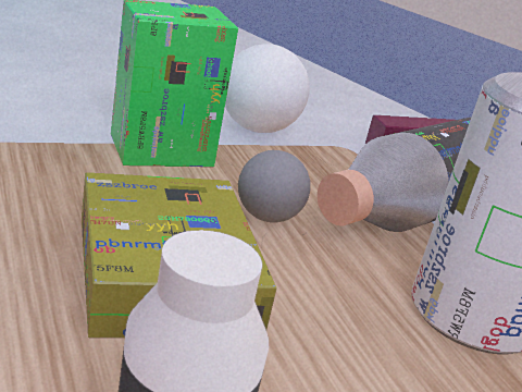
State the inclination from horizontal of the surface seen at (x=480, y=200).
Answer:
90°
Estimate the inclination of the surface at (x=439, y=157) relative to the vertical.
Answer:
54°
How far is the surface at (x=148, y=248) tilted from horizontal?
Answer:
0°
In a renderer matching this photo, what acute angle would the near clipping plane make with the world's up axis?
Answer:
26°
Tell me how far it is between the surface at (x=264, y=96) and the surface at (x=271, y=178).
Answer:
125 millimetres
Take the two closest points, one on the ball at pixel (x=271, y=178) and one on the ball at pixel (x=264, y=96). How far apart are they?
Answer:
87 millimetres
